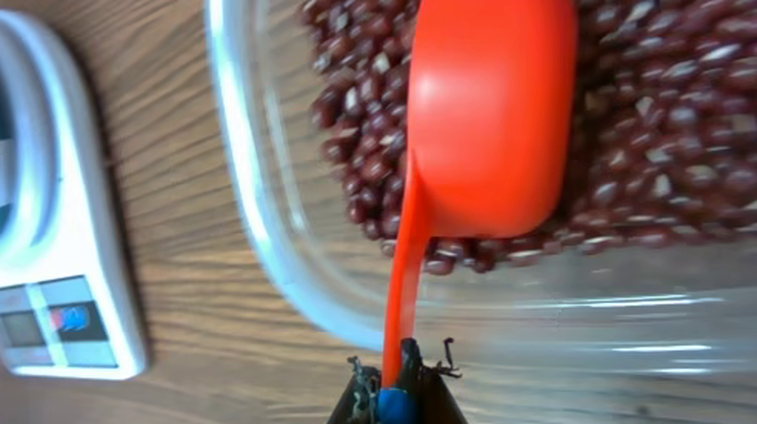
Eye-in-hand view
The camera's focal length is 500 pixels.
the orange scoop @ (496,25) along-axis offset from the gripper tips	1.3 inches
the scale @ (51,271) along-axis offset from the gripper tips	6.7 inches
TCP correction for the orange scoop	0.7 inches right / 2.5 inches up
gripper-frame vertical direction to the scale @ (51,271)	down
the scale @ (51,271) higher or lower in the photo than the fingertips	higher
